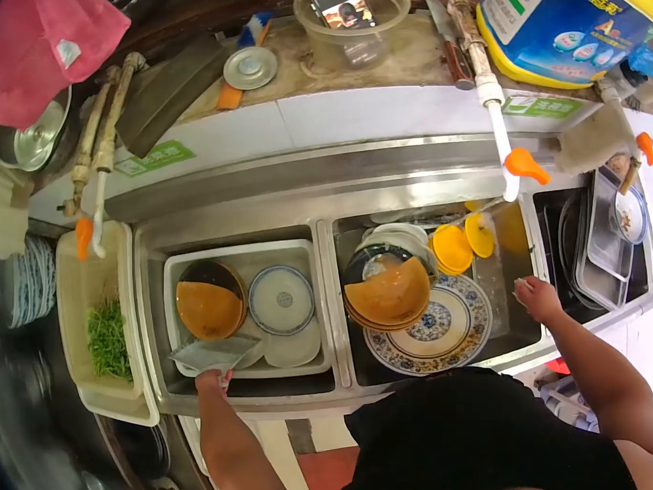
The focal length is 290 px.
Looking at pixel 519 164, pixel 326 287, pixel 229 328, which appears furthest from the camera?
pixel 229 328

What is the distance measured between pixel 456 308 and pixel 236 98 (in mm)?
727

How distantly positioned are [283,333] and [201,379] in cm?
28.0

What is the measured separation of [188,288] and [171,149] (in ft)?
1.437

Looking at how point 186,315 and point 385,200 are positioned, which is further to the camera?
point 186,315

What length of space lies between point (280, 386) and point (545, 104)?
0.928m

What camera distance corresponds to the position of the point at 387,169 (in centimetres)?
63.5

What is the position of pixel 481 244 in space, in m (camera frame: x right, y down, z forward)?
(0.463, 0.000, 0.793)

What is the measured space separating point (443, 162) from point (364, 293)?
42.3cm

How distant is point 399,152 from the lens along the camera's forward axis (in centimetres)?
58.1

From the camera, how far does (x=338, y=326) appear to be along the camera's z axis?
2.144 feet

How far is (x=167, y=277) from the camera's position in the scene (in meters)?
0.782

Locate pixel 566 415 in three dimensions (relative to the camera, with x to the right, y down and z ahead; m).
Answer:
(1.094, 0.866, 0.866)

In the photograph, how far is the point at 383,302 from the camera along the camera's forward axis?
0.792 metres

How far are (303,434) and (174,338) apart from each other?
876 millimetres

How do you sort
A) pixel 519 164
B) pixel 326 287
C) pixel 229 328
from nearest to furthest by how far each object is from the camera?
pixel 519 164
pixel 326 287
pixel 229 328

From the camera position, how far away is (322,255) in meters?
0.681

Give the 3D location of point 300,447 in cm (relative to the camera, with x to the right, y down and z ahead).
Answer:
(-18.8, 103.9, 124.3)

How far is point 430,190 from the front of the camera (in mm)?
664

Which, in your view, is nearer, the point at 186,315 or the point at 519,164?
the point at 519,164

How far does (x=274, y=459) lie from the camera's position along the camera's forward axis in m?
1.271

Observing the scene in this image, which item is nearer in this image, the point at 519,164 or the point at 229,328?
the point at 519,164

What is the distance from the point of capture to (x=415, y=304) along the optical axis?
76.7 cm
